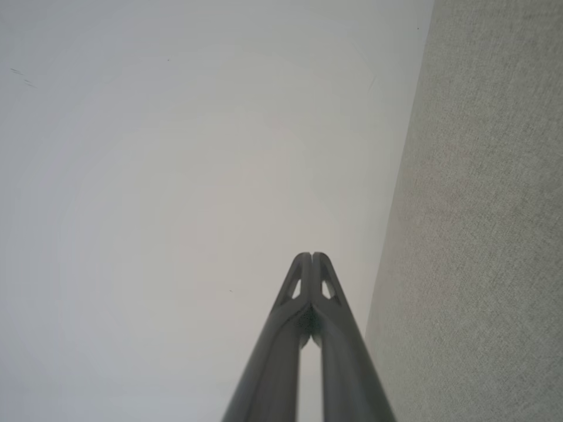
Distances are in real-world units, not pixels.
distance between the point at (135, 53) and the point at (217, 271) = 414 millimeters
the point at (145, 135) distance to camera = 529 millimeters
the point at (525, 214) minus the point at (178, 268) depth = -482 millimeters
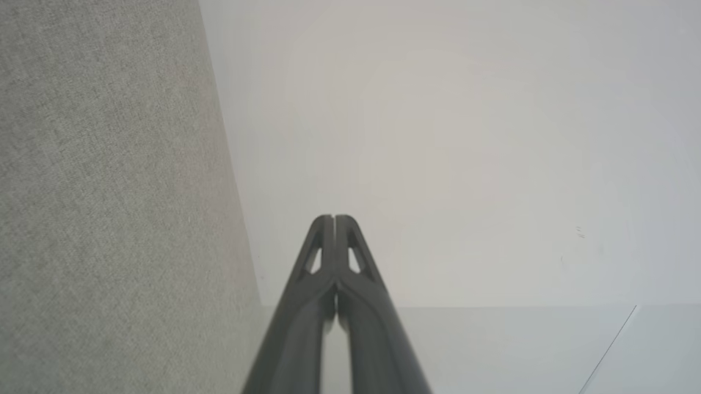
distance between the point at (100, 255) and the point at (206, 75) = 227 millimeters
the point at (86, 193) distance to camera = 177 millimeters
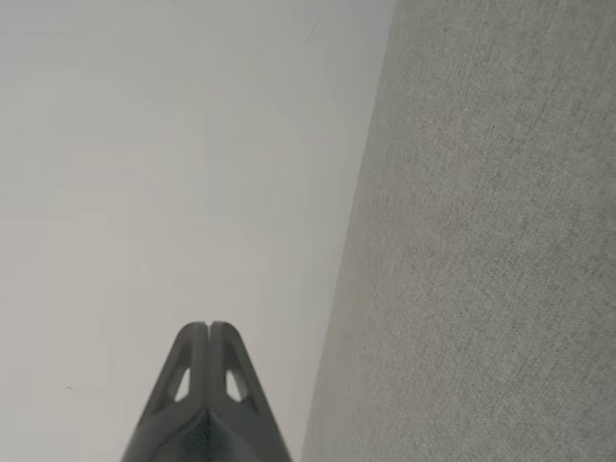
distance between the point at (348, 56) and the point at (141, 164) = 242 millimeters
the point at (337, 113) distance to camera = 571 millimeters
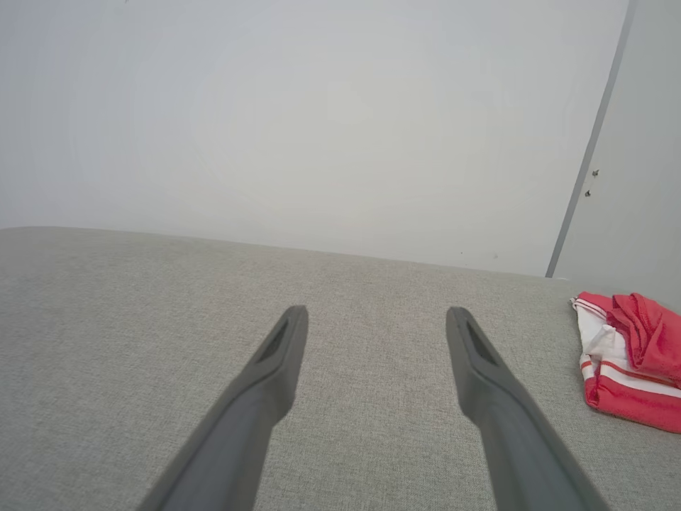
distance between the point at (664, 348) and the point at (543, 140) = 409 millimeters
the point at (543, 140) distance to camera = 544 millimeters
